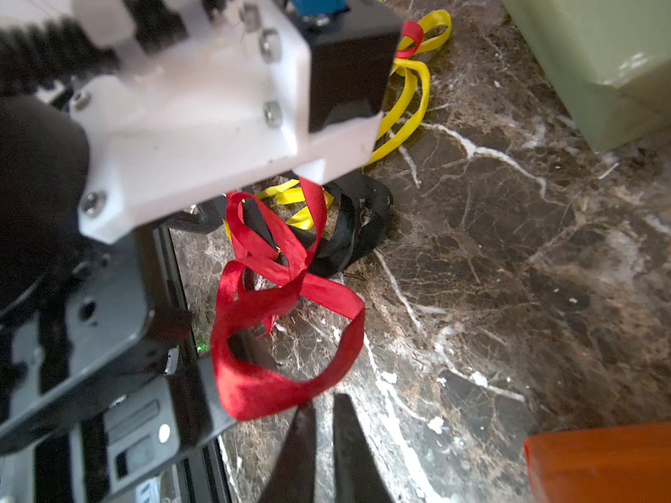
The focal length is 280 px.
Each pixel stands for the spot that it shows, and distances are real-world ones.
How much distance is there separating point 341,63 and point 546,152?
0.645ft

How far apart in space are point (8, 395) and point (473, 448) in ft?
0.696

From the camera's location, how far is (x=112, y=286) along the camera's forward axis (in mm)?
65

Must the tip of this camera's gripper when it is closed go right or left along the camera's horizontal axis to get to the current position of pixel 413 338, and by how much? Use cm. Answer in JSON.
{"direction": "right", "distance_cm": 6.1}

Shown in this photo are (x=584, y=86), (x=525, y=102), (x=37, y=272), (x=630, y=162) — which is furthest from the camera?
(x=525, y=102)

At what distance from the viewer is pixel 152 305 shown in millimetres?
61

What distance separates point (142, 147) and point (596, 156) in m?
0.249

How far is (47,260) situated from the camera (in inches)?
2.46

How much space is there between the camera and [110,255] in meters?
0.068

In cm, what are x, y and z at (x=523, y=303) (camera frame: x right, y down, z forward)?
(11.8, 3.0, 18.5)

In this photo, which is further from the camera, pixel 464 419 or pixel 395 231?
pixel 395 231

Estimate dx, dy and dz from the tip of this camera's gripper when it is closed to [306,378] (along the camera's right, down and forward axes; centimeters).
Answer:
(-2.2, 5.2, 14.7)

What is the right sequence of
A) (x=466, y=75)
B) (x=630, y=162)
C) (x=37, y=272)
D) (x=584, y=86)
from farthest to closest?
(x=466, y=75), (x=630, y=162), (x=584, y=86), (x=37, y=272)

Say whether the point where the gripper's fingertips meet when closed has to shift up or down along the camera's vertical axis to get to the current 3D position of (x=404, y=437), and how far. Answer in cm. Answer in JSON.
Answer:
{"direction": "down", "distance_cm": 6.8}

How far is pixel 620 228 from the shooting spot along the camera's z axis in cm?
17.3

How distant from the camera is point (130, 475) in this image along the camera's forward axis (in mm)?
74

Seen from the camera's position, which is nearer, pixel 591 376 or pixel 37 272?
pixel 37 272

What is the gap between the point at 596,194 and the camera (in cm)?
18.3

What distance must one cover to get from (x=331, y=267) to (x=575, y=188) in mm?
175

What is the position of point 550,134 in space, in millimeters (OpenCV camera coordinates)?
(151, -77, 205)

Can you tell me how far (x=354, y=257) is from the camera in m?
0.244

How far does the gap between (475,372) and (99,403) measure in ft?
0.635

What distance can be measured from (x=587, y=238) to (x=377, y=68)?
0.177m

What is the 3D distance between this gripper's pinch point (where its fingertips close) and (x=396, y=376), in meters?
0.127

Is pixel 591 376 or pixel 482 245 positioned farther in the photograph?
pixel 482 245

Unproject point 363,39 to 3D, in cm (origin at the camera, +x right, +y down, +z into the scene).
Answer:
(0.7, -5.0, 7.1)

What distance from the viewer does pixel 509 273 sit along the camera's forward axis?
0.633 feet
